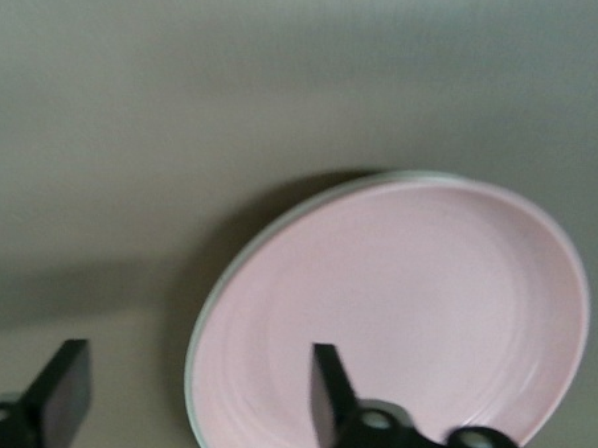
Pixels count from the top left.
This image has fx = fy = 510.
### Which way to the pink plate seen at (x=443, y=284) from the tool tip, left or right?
Right

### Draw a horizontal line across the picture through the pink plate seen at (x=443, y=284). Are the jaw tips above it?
No

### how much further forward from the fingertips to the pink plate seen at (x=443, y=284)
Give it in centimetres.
9.1 centimetres

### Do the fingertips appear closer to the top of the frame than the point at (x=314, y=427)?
Yes

